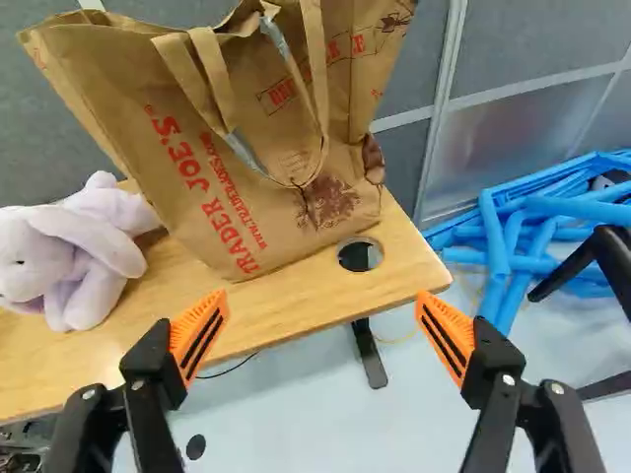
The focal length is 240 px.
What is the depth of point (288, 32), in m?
0.248
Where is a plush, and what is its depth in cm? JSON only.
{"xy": [71, 255], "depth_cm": 33.4}
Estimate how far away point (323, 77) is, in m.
0.270
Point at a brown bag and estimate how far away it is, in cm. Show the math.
Position in the image: (235, 120)
Opposite edges: (215, 27), (215, 267)
Span in pixels = 267 − 27 = 240 px
Physical span ≈ 27.6 cm
Depth = focal length × physical span / span in pixels = 240 × 27.6 / 240 = 27.6 cm
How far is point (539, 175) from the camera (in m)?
1.292
